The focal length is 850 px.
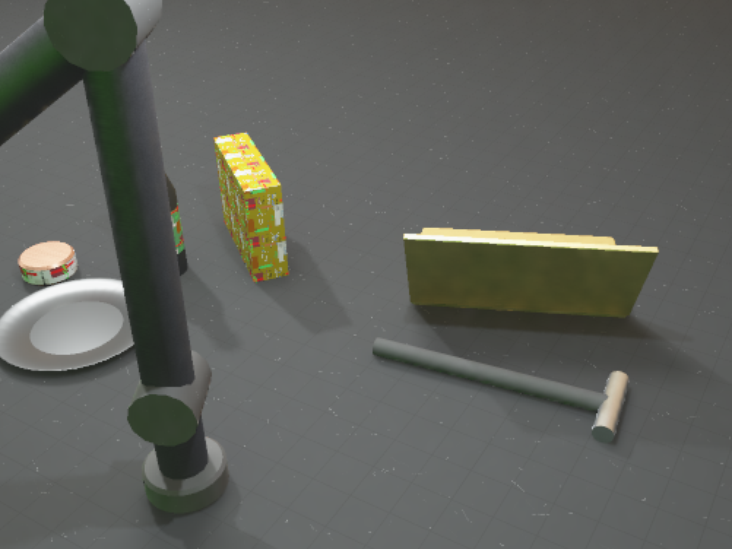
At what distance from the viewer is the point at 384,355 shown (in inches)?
45.46

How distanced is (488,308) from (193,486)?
0.525 meters

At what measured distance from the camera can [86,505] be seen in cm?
95.9

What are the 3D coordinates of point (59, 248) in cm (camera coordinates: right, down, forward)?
(-48.9, -4.1, 136.5)

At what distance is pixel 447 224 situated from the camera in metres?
1.476

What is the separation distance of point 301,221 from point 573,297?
52.2cm

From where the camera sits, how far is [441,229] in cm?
143.6

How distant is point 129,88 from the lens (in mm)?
700

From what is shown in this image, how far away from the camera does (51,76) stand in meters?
0.687

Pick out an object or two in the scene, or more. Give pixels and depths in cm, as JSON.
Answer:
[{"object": "hammer", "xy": [520, 383], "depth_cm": 108.5}, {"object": "plate", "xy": [65, 326], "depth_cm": 124.1}, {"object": "laptop", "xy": [525, 272], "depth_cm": 113.9}, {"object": "can", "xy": [47, 263], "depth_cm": 132.8}]

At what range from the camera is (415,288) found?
122.3 cm

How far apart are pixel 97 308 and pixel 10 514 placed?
390mm

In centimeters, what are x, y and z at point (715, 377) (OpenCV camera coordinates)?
(46.4, 13.7, 111.7)

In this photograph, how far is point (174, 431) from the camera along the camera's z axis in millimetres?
886

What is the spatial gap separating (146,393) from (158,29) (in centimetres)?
183.5
